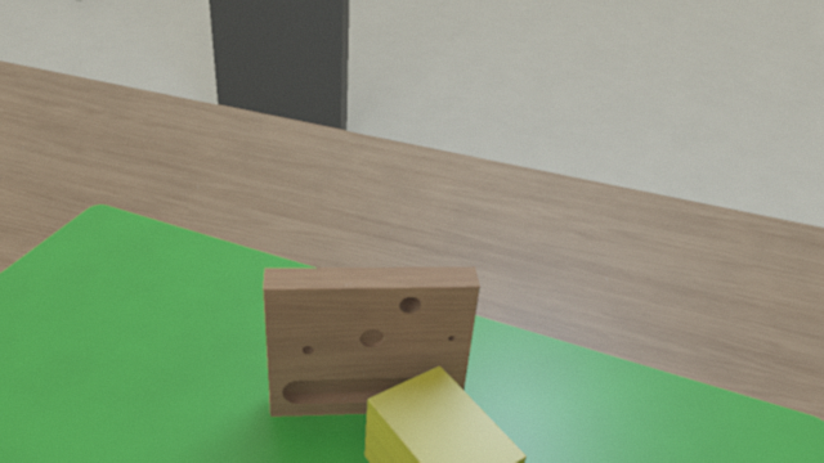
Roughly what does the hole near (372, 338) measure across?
About 1.6 centimeters

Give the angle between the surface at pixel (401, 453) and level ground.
About 90 deg

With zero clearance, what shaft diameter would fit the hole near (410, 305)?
About 1.4 centimeters

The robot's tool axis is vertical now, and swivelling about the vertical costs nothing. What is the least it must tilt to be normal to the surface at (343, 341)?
About 90 deg

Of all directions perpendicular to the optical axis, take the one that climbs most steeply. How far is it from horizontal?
About 55 deg

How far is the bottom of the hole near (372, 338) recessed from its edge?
About 0.4 centimeters

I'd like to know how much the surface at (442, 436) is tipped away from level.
About 0 deg

